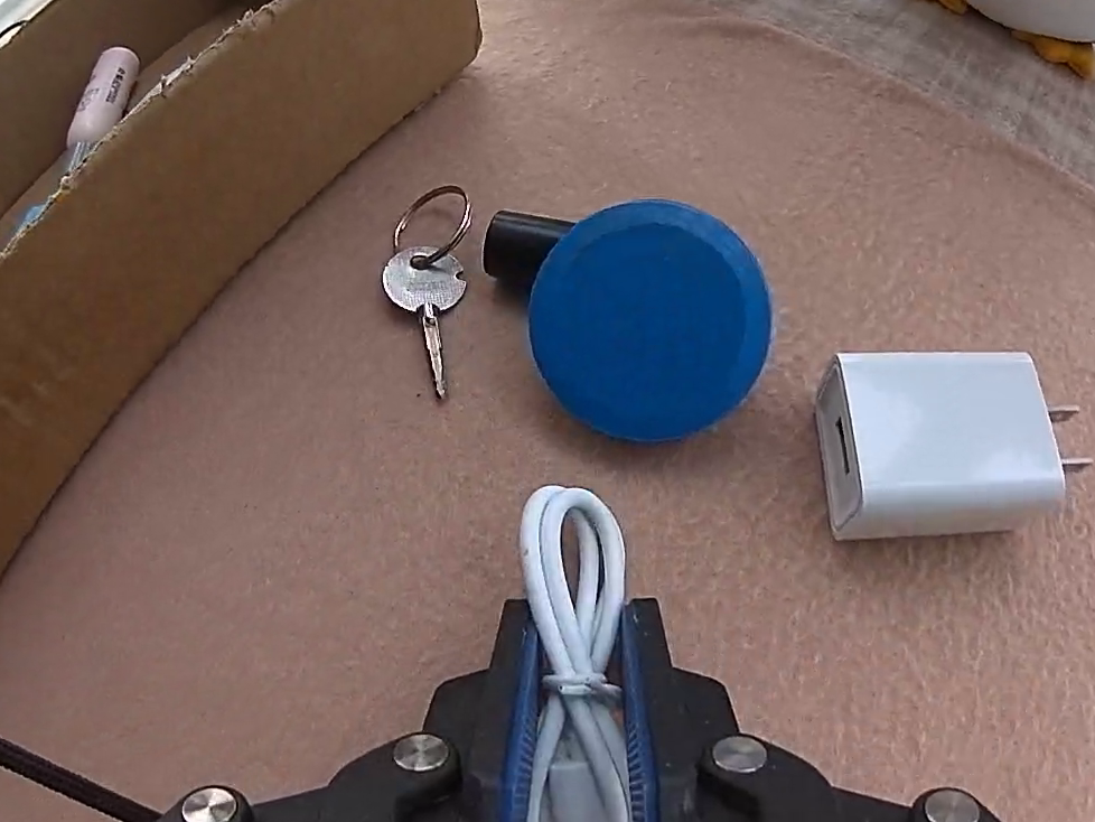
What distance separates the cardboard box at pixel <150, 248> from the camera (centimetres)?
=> The cardboard box at pixel <150, 248> sits about 13.8 centimetres away.
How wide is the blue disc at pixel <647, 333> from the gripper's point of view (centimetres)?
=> It measures about 4.8 centimetres.
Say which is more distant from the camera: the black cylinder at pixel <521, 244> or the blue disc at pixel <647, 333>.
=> I'd go with the black cylinder.
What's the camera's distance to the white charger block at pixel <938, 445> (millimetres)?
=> Around 118 millimetres.
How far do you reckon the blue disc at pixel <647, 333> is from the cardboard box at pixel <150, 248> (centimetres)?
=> They're about 11.9 centimetres apart.
